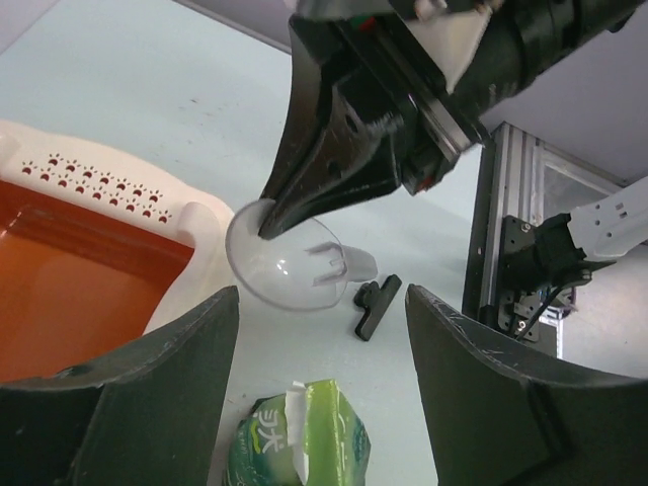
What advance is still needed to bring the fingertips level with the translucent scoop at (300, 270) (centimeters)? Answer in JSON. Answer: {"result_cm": 6.0}
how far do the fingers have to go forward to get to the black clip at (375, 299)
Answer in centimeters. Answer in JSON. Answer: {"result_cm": 19.2}
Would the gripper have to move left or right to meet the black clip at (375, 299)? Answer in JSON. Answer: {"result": "right"}
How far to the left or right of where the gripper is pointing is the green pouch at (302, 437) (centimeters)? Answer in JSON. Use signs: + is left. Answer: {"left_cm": 1.9}
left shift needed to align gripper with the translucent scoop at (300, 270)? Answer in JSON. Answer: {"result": true}
